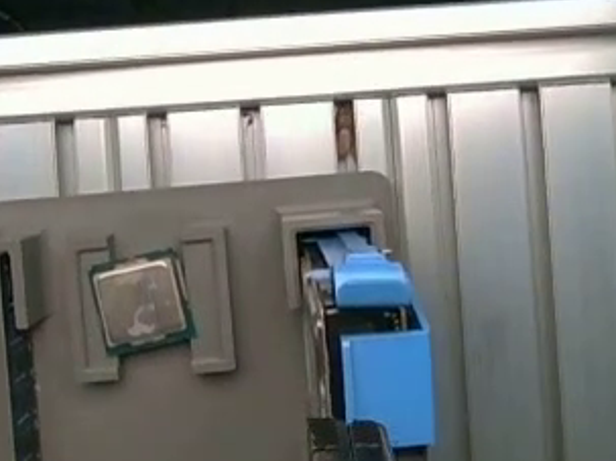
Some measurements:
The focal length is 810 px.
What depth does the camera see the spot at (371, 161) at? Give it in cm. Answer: 34.1 centimeters
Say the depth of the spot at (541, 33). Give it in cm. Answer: 33.7 centimeters
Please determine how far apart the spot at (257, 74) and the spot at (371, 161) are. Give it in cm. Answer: 6.1 centimeters
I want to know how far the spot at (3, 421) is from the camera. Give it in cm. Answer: 34.0 centimeters
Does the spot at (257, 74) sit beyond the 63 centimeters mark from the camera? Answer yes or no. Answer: No
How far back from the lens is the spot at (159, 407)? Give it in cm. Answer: 34.3 centimeters
